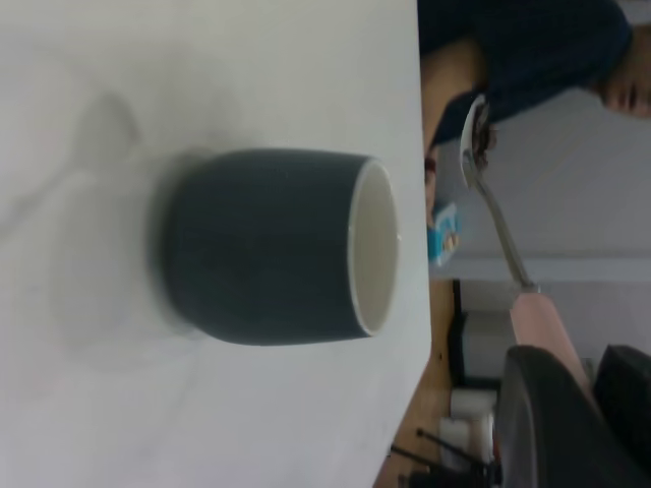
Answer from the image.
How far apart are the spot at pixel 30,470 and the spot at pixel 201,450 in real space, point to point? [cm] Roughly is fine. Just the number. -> 11
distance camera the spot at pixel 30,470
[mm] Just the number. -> 216
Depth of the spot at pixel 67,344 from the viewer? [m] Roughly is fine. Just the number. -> 0.23
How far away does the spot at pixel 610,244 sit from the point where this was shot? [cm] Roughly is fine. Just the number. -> 162
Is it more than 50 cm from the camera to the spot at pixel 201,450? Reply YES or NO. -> NO.
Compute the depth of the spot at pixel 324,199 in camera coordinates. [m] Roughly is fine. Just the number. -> 0.25
